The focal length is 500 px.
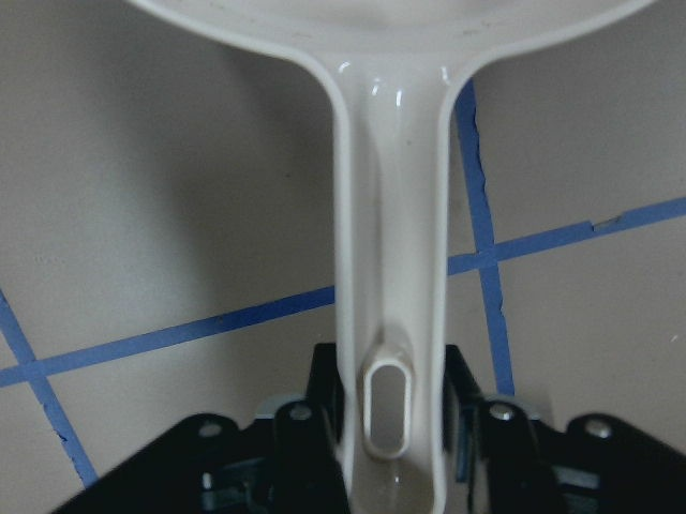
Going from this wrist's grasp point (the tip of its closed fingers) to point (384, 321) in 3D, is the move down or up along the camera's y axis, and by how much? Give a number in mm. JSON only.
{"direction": "up", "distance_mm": 19}

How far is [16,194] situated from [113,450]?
0.14 metres

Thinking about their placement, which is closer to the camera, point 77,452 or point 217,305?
point 217,305

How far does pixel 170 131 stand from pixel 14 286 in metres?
0.11

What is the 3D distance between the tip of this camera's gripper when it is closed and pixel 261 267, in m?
0.11

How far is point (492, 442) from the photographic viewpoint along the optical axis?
3.86 inches

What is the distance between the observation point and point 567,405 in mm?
287

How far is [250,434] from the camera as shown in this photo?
11.0 cm

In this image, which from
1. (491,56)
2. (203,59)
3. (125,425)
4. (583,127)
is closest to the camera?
(491,56)

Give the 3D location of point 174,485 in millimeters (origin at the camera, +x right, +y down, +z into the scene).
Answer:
(-32, 41, 90)

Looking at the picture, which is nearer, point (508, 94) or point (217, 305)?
point (508, 94)

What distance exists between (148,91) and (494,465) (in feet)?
0.66

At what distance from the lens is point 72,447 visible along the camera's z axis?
27.2 cm

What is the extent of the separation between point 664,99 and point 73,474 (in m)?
0.36

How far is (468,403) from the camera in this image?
0.12 meters

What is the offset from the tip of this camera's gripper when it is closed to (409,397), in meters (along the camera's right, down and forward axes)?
(0.006, 0.003, -0.012)

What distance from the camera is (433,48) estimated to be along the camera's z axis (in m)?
0.14

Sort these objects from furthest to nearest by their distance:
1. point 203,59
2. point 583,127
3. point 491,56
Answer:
point 583,127 > point 203,59 > point 491,56

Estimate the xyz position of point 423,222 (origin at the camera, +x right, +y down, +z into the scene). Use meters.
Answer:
(0.020, -0.009, 0.139)

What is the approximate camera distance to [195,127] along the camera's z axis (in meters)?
0.22

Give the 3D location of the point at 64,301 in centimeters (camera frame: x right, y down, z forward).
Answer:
(-14.0, 2.3, 24.4)

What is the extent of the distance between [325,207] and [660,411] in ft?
0.76

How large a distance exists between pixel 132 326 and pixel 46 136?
0.316 feet

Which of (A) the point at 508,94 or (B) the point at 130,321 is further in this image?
(B) the point at 130,321

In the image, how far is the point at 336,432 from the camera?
0.14m

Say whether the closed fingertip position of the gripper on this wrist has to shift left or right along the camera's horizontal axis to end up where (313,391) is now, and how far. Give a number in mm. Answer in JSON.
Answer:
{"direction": "left", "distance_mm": 21}

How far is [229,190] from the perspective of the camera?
232 mm
